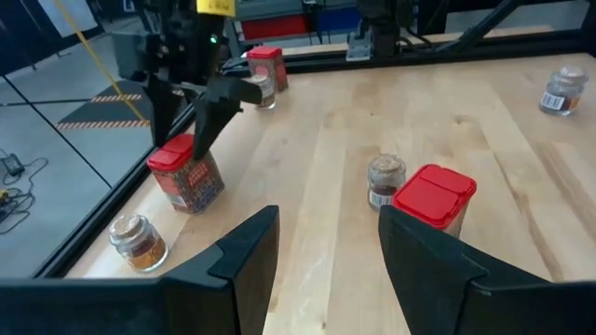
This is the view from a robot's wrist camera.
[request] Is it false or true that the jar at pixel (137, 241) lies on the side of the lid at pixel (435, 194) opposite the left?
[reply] false
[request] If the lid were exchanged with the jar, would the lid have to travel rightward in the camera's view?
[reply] no
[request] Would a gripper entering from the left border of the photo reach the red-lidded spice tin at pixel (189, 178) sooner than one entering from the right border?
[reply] yes
